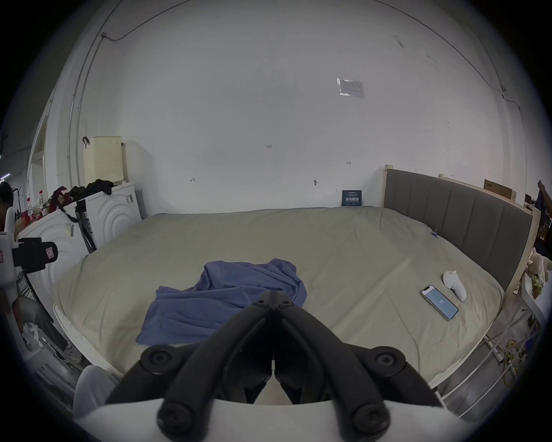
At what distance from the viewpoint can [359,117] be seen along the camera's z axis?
99.3 centimetres

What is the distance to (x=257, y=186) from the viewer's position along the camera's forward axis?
120.2 centimetres

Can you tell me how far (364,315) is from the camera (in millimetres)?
320

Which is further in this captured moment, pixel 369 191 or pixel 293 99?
pixel 369 191

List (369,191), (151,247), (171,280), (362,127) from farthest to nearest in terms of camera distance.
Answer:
(369,191)
(362,127)
(151,247)
(171,280)

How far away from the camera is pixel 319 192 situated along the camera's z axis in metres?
1.21

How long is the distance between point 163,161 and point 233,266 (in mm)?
1236

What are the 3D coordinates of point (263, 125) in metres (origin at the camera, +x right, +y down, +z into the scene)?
(-0.093, -0.695, 1.047)

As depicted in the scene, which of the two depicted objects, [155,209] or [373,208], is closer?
[373,208]

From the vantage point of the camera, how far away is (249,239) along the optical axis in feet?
2.42

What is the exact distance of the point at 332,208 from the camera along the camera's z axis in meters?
1.13

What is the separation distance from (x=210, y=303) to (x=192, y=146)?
1199 millimetres

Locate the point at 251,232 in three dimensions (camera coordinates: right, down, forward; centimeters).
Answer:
(-11.9, 5.6, 80.0)

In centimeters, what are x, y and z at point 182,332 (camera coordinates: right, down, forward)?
(-21.8, 25.8, 28.2)

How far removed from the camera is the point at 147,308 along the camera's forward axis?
0.33 m

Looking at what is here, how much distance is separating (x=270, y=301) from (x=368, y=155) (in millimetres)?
1369

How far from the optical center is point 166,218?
1065 millimetres

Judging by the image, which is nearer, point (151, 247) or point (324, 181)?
point (151, 247)

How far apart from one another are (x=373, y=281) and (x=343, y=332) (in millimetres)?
208

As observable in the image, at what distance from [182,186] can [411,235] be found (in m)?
1.60

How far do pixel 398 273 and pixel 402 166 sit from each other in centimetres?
117.3

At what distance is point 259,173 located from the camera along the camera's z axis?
1171mm

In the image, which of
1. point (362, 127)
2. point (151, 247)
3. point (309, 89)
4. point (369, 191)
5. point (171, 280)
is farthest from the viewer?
point (369, 191)
